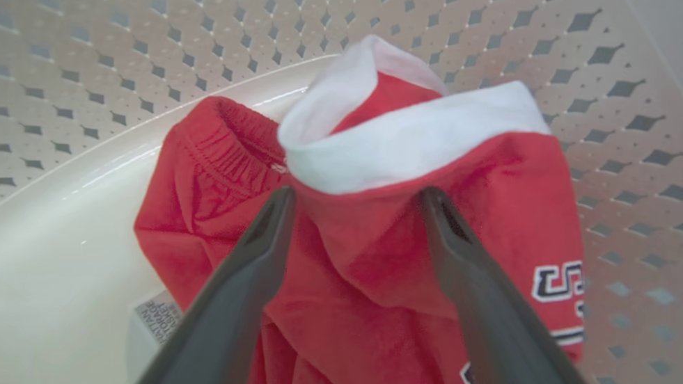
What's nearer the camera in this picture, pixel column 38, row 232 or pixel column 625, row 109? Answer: pixel column 625, row 109
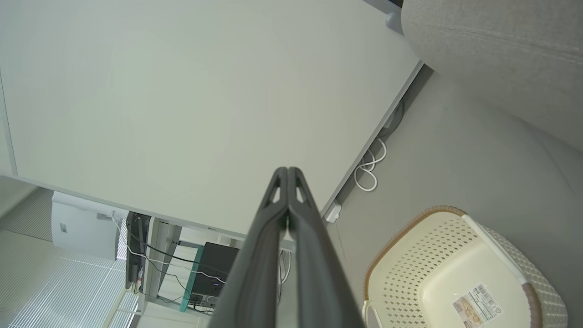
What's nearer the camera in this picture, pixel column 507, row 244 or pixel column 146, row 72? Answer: pixel column 507, row 244
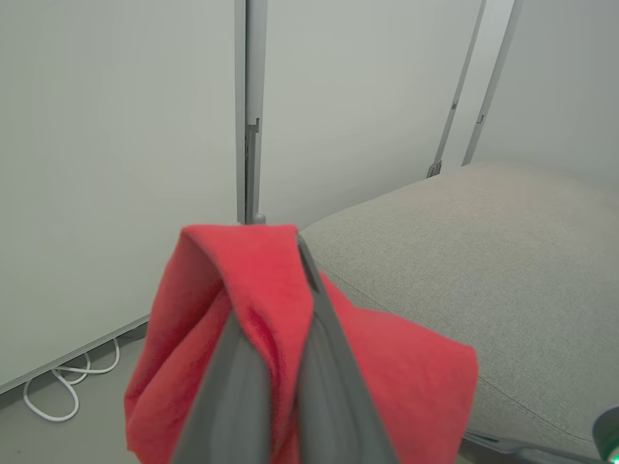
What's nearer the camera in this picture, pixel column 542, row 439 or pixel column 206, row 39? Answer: pixel column 542, row 439
